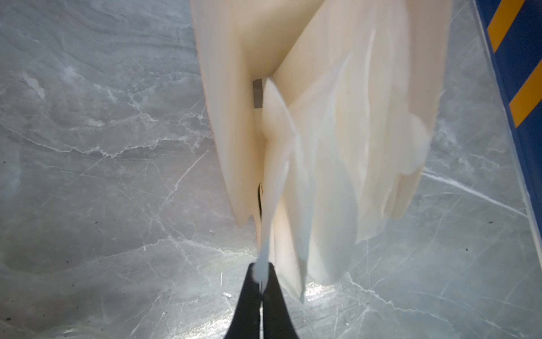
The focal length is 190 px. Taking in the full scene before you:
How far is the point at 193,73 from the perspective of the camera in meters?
0.16

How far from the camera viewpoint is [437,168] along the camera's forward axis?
16.8cm

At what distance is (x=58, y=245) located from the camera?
163 mm

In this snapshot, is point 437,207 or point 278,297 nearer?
point 278,297

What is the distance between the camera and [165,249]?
165 mm

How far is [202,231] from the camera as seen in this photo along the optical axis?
0.17 meters

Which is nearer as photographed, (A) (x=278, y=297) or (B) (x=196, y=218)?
(A) (x=278, y=297)

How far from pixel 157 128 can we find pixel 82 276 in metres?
0.14

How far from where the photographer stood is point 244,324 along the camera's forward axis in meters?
0.06

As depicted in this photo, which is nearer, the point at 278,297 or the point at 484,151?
the point at 278,297

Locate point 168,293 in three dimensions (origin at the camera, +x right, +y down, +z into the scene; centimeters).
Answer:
(-8.4, 10.5, 16.6)

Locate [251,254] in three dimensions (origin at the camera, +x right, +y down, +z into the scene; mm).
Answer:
(-11, 74, 167)

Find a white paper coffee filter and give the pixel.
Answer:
(281, 164)

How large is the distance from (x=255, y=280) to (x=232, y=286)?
106 millimetres

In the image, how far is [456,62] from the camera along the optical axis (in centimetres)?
16.7

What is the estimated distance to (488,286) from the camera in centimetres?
17.1

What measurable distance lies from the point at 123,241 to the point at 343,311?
0.663 ft

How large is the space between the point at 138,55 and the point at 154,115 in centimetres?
5.0
